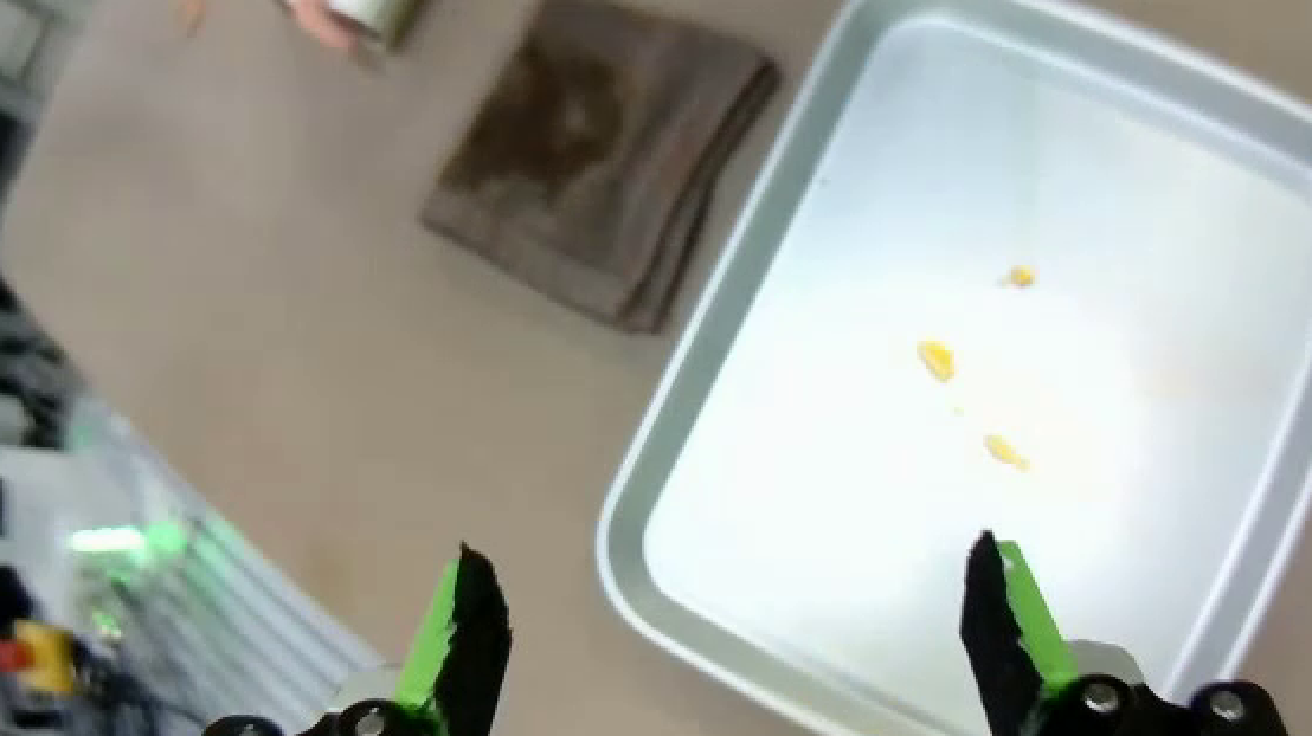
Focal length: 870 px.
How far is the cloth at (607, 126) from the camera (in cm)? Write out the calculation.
Real span ≈ 16.0 cm
Edge pixels: (533, 285), (659, 17)
Span in the image = √((659 − 533)² + (285 − 17)²) = 296 px
Distance from the camera = focal length × real span ÷ span in the image = 870 × 16.0 ÷ 296 = 47.0 cm
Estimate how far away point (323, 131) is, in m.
0.537
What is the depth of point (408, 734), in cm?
9.2
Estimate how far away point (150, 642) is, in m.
0.662
